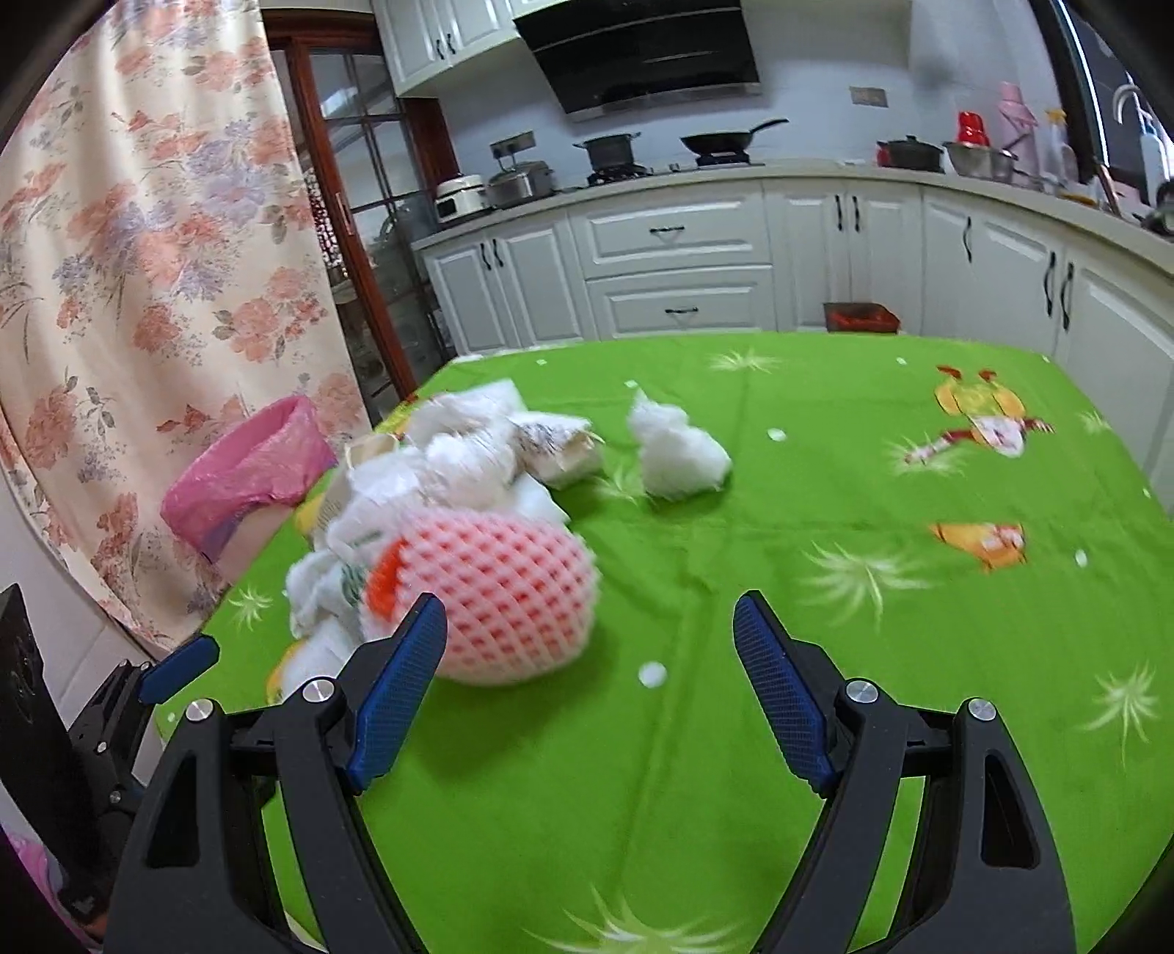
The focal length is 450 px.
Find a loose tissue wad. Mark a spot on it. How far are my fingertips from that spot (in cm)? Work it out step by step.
Where the fingertips would meet: pixel (593, 610), depth: about 12.9 cm
Loose tissue wad: pixel (678, 452), depth: about 25.6 cm
Forward = object depth - fingertip depth = 25.6 - 12.9 = 12.7 cm
Right of the fingertips: about 5.0 cm
Down from the fingertips: about -5.5 cm
Distance = sqrt(forward^2 + right^2 + down^2) = sqrt(12.7^2 + 5.0^2 + (-5.5)^2) = 14.7 cm
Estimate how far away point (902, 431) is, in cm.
27.5
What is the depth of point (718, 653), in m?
0.191
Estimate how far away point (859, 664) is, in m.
0.165
